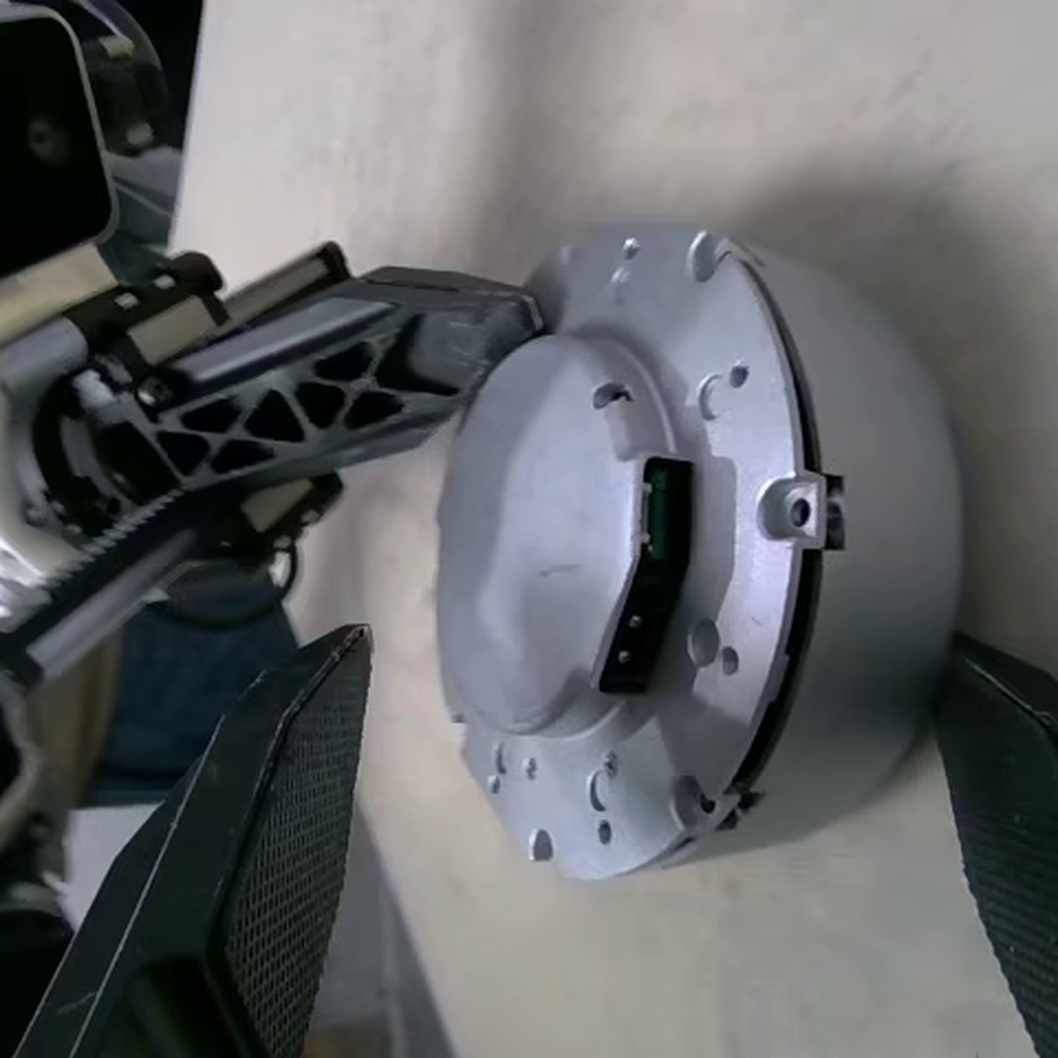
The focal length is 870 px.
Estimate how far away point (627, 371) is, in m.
0.102
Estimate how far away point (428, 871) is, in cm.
22.1
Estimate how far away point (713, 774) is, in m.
0.087
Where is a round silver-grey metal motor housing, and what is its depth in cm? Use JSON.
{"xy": [704, 364], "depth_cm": 9.5}
